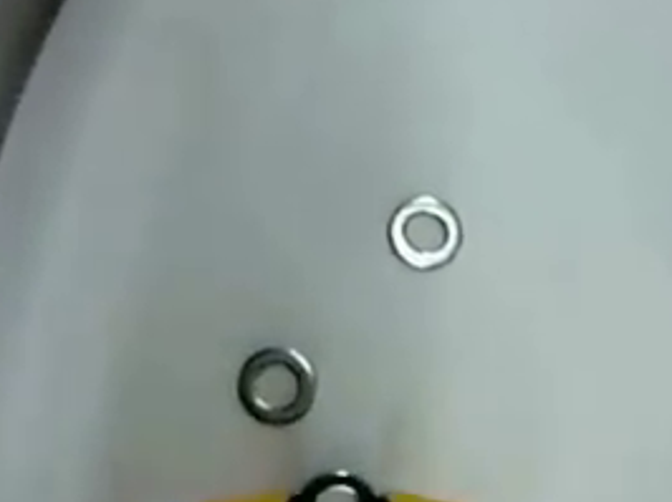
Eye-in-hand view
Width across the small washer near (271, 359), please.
0.019 m
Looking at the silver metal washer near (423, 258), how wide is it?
0.019 m
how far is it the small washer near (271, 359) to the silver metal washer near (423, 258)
0.046 m
